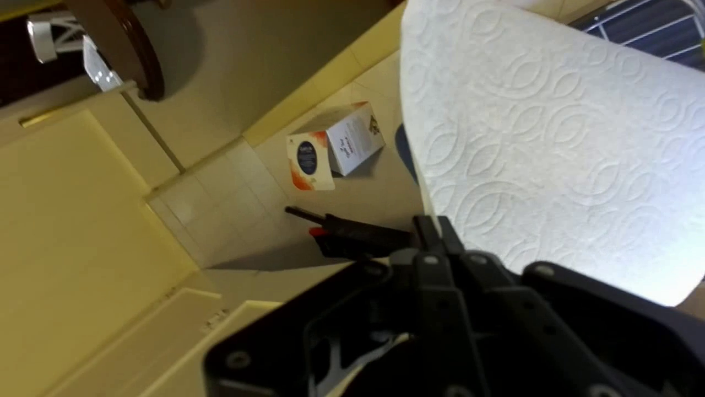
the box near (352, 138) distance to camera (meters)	0.784
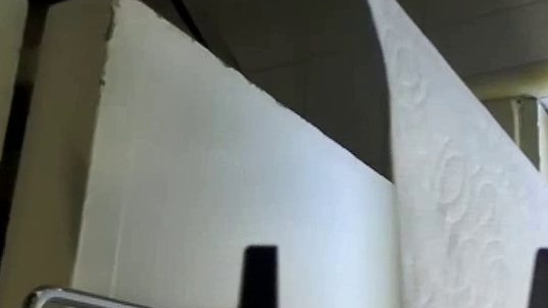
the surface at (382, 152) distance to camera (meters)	0.596
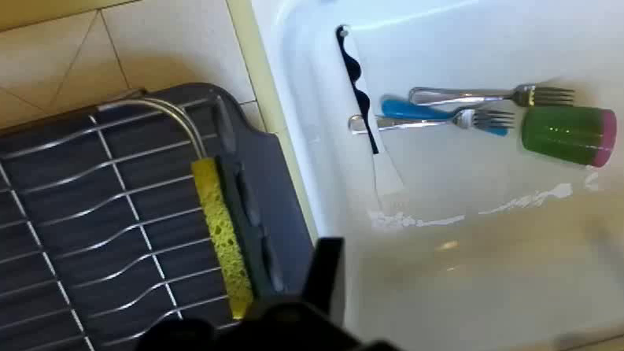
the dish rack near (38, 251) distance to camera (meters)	0.532
